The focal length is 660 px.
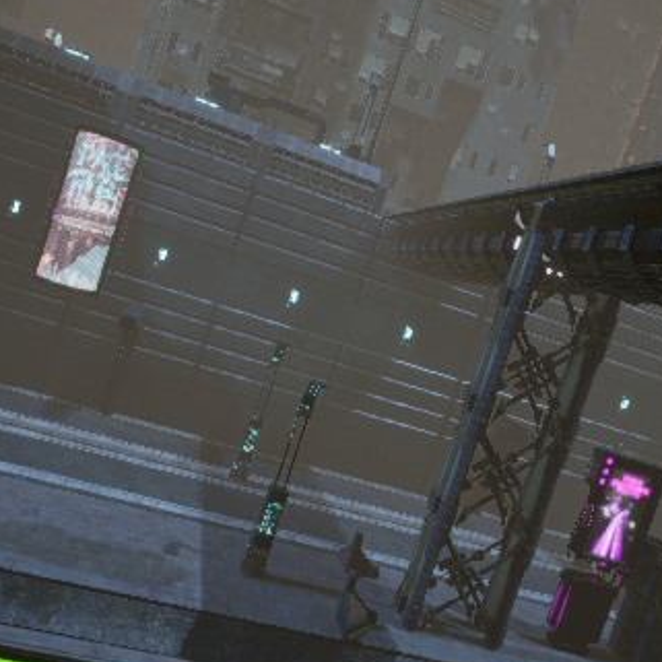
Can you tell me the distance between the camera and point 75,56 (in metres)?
27.6

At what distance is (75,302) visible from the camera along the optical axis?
27.9m

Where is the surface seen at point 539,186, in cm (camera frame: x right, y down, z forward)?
(515, -357, 1633)

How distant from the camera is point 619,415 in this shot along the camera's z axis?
1327 inches

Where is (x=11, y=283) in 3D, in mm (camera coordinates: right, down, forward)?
(-13307, -1983, 27380)

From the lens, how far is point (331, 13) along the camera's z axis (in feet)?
139

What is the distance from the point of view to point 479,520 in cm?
3099

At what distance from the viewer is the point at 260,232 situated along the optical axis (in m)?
29.0

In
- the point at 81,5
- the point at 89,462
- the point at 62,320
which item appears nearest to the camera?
the point at 89,462

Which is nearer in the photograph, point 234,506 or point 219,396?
point 234,506

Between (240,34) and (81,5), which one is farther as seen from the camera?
(81,5)

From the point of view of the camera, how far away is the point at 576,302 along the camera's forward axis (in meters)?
32.3

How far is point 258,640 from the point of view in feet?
51.1

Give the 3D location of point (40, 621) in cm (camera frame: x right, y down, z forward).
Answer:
(-627, 627, 1421)

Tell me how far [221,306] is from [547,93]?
2997 cm

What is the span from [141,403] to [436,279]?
574 inches

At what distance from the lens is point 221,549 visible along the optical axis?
745 inches

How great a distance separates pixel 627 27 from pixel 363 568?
71566mm

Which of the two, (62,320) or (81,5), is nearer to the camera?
(62,320)

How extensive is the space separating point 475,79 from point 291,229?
2287 centimetres

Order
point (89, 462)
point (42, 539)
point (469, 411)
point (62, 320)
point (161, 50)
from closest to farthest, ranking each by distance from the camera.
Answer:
point (42, 539) → point (469, 411) → point (89, 462) → point (62, 320) → point (161, 50)

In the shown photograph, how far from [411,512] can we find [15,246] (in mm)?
20140

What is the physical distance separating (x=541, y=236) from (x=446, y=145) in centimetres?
3426
